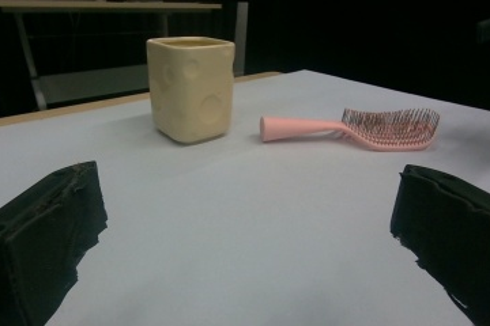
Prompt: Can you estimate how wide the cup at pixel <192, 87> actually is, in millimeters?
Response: 96 millimeters.

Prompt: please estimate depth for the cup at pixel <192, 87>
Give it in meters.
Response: 0.312 meters.

